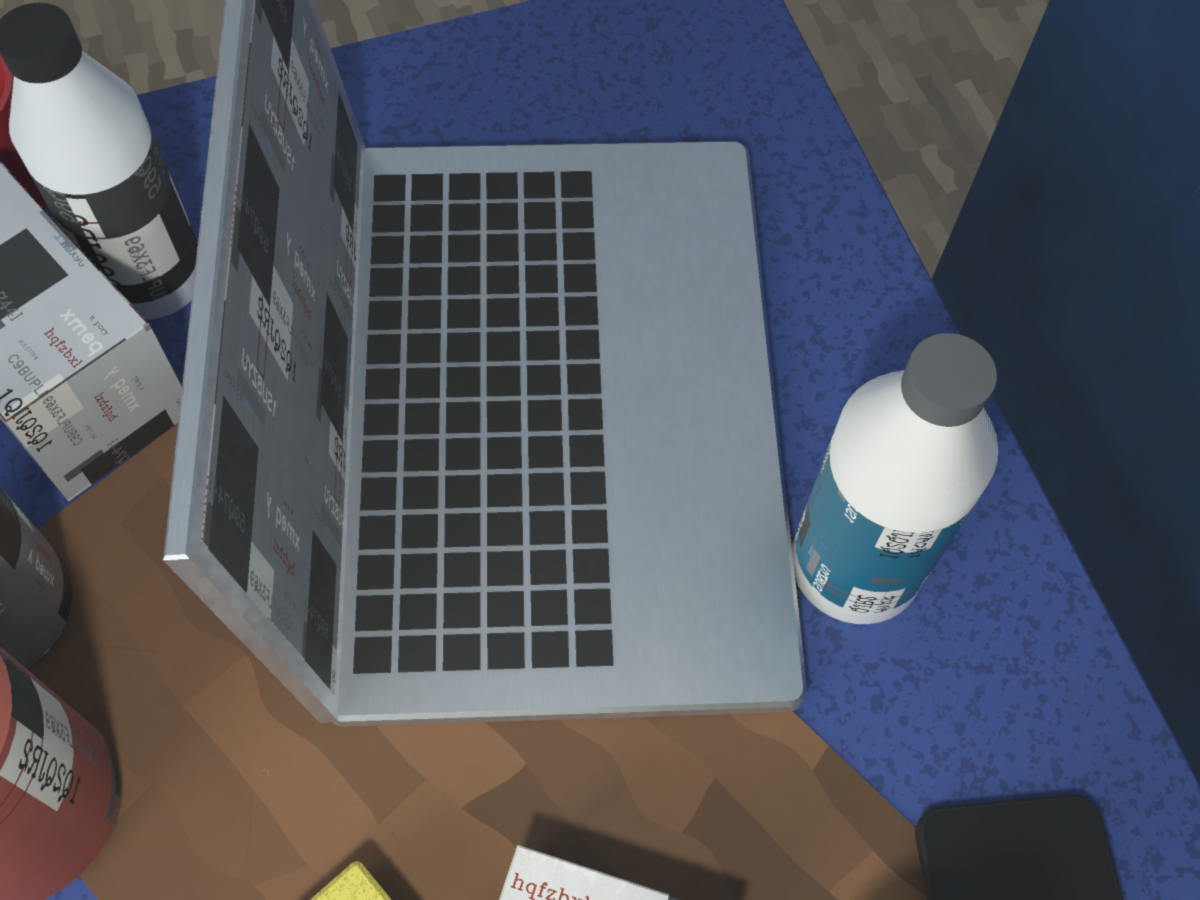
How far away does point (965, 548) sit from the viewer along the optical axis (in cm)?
63.2

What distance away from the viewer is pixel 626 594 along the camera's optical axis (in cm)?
60.4

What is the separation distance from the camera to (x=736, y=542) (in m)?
0.62

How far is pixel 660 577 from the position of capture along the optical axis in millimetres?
608

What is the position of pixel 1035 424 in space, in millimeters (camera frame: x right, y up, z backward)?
(367, 21, -1157)

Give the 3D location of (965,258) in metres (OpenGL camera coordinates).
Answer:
(0.317, 0.166, -1.194)

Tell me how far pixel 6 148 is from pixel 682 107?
1.119ft

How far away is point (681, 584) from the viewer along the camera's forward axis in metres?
0.61

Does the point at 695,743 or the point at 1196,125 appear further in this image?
the point at 1196,125

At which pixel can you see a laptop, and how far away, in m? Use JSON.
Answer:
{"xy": [477, 414], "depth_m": 0.641}

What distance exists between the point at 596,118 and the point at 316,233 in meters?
0.21

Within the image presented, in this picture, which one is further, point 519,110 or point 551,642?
point 519,110

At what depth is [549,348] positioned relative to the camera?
25.91 inches

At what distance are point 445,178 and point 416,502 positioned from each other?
0.597ft

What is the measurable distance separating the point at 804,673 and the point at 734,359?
15.7 cm

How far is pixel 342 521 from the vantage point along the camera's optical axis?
60.7 cm

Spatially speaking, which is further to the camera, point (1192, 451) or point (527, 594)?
point (1192, 451)

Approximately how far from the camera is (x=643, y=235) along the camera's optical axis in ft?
2.26
